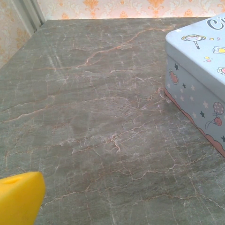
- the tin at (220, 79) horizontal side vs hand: right
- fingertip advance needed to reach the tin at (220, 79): 7 cm
